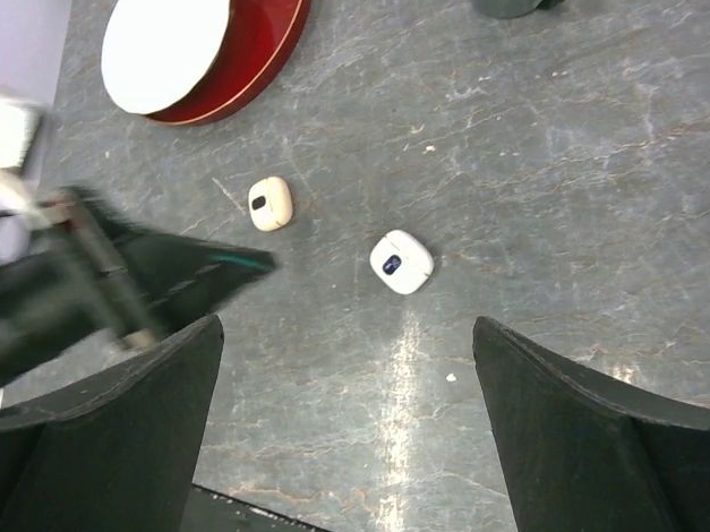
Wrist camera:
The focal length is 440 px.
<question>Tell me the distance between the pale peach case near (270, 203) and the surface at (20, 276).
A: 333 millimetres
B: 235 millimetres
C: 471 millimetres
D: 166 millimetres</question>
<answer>B</answer>
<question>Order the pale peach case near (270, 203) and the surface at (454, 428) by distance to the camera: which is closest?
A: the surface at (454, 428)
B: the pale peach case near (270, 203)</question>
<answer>A</answer>
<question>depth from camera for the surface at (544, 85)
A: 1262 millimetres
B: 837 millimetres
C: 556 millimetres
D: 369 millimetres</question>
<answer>D</answer>
